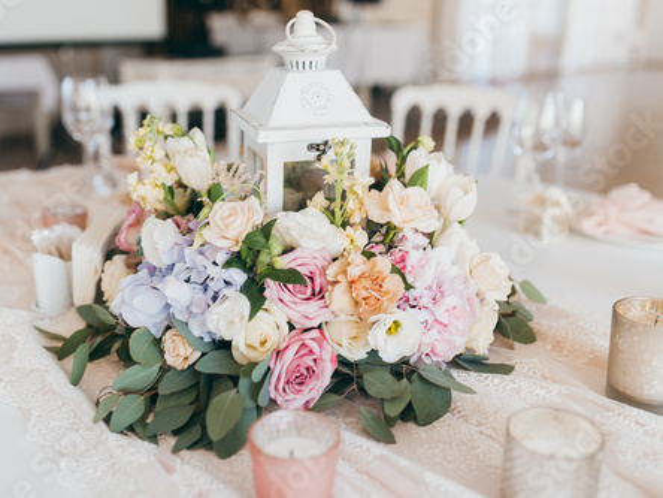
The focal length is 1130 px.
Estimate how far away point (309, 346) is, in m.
1.124
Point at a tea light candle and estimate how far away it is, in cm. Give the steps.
Pixel: (551, 455)
Edge pixels: (505, 456), (601, 452)
Apparent size = √((601 − 505)² + (456 − 452)²) = 96 px
Actual size ≈ 8.2 cm
Distance = focal length × actual size ÷ apparent size = 1130 × 8.2 ÷ 96 = 96.5 cm
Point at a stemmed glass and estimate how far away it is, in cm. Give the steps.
Pixel: (90, 124)
Edge pixels: (79, 77), (108, 195)
Apparent size = √((108 − 79)² + (195 − 77)²) = 122 px
Actual size ≈ 21.5 cm
Distance = focal length × actual size ÷ apparent size = 1130 × 21.5 ÷ 122 = 199.1 cm
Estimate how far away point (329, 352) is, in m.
1.123
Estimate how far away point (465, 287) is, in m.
1.175
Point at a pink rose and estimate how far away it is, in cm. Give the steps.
Pixel: (300, 370)
Edge pixels: (285, 409), (317, 329)
Apparent size = √((317 − 285)² + (409 − 329)²) = 86 px
Actual size ≈ 8.4 cm
Distance = focal length × actual size ÷ apparent size = 1130 × 8.4 ÷ 86 = 110.4 cm
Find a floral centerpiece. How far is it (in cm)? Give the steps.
Pixel: (291, 296)
Edge pixels: (45, 332), (529, 283)
Apparent size = √((529 − 45)² + (332 − 283)²) = 486 px
Actual size ≈ 49.1 cm
Distance = focal length × actual size ÷ apparent size = 1130 × 49.1 ÷ 486 = 114.2 cm
